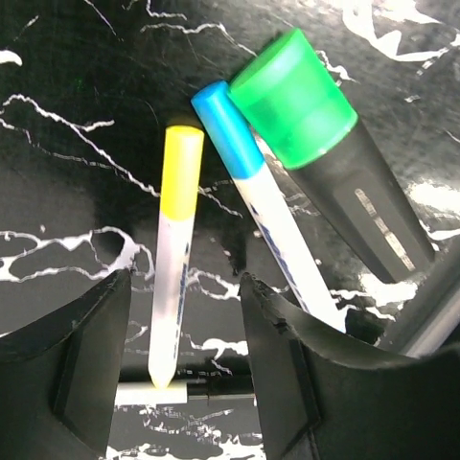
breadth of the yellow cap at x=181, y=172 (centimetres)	1.2
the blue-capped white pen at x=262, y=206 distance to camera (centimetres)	13.2
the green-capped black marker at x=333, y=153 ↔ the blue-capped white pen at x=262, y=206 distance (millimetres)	30
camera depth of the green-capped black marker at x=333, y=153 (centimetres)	11.5
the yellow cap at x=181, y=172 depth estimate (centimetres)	12.2
